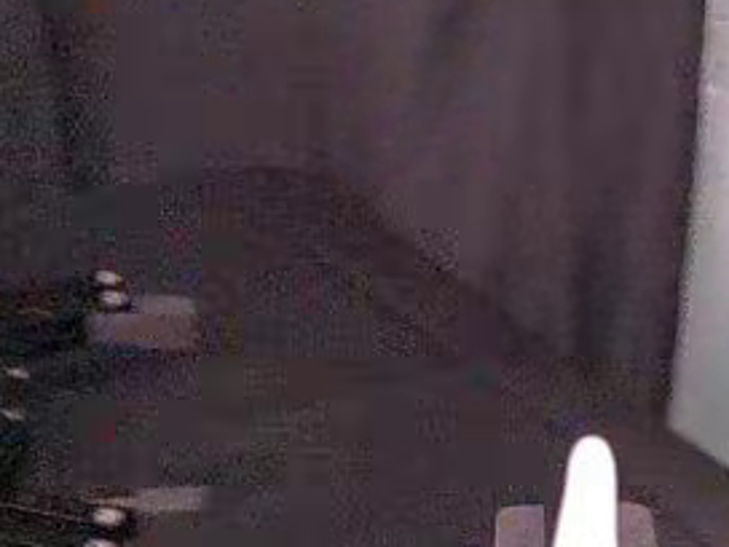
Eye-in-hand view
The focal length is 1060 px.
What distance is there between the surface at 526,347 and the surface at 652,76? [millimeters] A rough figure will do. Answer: about 319 mm
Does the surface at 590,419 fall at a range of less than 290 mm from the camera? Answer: no
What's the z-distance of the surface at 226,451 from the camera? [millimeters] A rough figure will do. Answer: about 525 mm
